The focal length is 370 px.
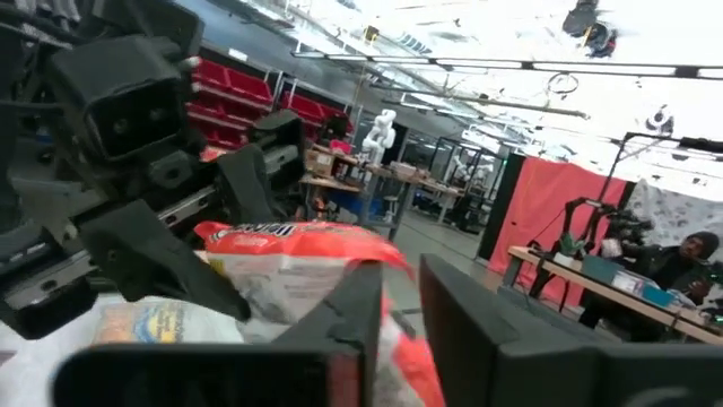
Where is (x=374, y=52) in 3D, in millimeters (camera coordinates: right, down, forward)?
(175, -2313, 5563)

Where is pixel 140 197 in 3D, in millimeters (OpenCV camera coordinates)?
(-122, -4, 199)

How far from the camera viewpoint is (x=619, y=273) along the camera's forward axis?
2160mm

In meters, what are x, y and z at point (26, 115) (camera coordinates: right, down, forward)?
(-0.240, -0.063, 0.258)

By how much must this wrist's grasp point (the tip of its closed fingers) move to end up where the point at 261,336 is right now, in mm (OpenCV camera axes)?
(-55, 40, 51)

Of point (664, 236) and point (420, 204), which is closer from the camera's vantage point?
point (664, 236)

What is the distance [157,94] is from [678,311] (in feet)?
8.601

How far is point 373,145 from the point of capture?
140.54 inches

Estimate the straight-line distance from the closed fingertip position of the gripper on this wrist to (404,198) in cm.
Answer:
408.6

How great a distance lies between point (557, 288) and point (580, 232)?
0.736 metres

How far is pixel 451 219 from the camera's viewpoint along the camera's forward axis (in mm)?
6372

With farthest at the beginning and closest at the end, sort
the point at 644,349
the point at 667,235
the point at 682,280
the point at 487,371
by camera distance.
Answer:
the point at 667,235 → the point at 682,280 → the point at 487,371 → the point at 644,349

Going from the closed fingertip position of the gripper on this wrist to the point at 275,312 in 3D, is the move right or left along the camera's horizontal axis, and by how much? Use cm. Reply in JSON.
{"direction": "left", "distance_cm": 4.5}

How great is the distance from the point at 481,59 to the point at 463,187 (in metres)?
2.058

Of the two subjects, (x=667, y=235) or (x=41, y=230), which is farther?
(x=667, y=235)

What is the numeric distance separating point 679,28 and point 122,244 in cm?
498.4

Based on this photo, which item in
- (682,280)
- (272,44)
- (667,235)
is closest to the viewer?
(682,280)

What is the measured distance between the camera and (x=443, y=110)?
5.967 meters

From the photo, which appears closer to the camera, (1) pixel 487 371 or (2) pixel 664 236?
(1) pixel 487 371

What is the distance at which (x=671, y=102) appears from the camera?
3891 millimetres

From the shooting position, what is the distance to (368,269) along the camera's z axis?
93 mm

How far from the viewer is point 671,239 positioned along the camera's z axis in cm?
400.6

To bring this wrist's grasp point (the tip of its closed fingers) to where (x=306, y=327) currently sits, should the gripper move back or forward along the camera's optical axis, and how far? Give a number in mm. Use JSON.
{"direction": "back", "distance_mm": 46}

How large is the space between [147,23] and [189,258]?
15.4 cm

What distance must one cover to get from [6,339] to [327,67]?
5714 millimetres

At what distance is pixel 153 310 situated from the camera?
1.695ft

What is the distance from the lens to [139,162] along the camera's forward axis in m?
0.202
